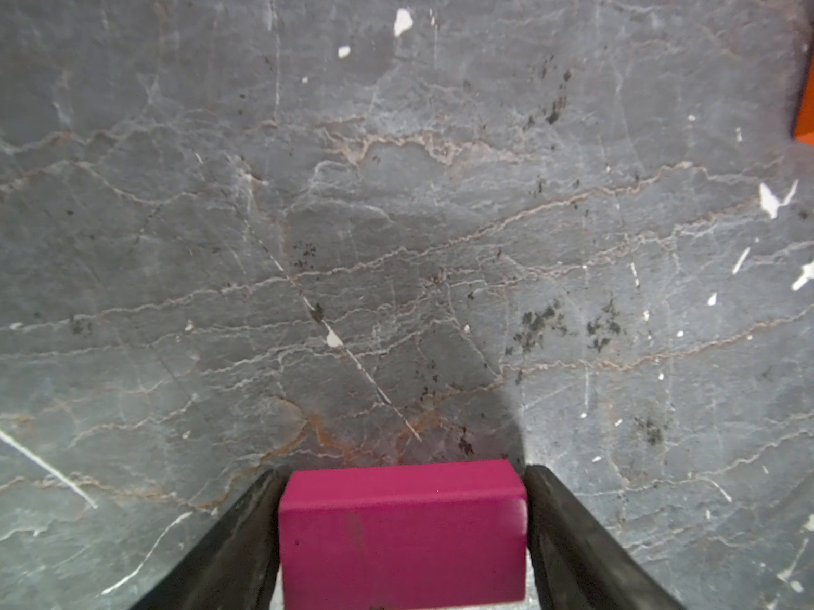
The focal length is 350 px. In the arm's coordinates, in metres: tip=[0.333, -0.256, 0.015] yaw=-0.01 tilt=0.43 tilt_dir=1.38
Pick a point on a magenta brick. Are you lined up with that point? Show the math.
Magenta brick: at (403, 540)
Going straight down, the gripper lands at: (403, 495)
Gap right in the image ≈ -0.001 m
Gap up in the image ≈ -0.003 m
Image right, in the arm's axes = (cos(yaw), sin(yaw)) = (cos(-0.01), sin(-0.01)) = (1.000, -0.010)
Image up, in the arm's axes = (-sin(yaw), cos(yaw)) = (0.010, 1.000)
Move = gap right * image right + gap up * image up = -0.001 * (1.000, -0.010) + (-0.003) * (0.010, 1.000) = (-0.001, -0.003) m
Target = tip + move = (0.333, -0.256) + (-0.001, -0.003) = (0.332, -0.259) m
Distance to move = sqrt((-0.001)^2 + (-0.003)^2) = 0.003 m
Lined up (within 0.02 m)? 0.003 < 0.02, so yes
